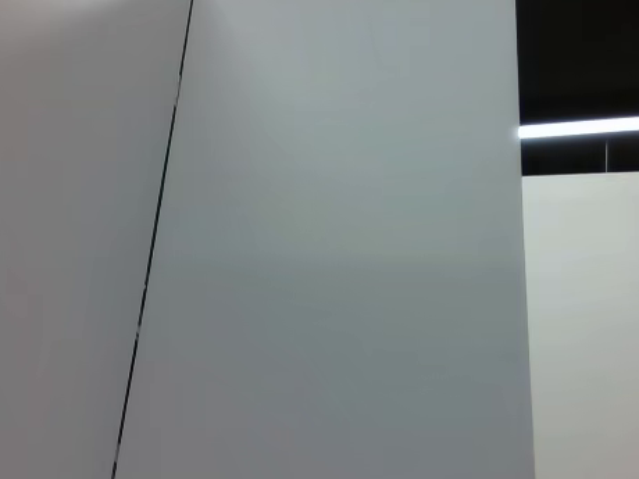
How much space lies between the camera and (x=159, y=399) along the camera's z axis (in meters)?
0.871

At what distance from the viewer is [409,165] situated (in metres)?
0.944

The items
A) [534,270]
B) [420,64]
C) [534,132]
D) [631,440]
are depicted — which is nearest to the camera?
[420,64]

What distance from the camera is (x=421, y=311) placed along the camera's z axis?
861 mm

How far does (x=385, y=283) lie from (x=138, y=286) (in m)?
0.270

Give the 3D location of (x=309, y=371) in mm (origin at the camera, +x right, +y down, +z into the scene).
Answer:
(-11, 133, 854)

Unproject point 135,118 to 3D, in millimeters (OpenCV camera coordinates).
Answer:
(-204, -134, 929)

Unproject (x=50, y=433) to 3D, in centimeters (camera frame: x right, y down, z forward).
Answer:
(-23.2, 16.8, 72.8)

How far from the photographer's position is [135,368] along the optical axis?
892 millimetres

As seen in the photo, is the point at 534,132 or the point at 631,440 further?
the point at 534,132

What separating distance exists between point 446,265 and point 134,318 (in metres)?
0.337

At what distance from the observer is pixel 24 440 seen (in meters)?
0.687

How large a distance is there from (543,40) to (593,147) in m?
0.693

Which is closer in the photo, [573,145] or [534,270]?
[534,270]

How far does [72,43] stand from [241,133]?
0.864 feet

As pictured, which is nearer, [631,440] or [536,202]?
[631,440]

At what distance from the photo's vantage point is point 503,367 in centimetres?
81.9

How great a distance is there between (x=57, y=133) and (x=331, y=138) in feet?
1.105

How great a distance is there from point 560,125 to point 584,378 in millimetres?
1614

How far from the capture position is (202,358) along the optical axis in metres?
0.883

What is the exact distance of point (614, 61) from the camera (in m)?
3.679

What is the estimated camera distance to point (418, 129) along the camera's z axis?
964 mm

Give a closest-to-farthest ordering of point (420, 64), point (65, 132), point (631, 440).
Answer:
point (65, 132), point (420, 64), point (631, 440)
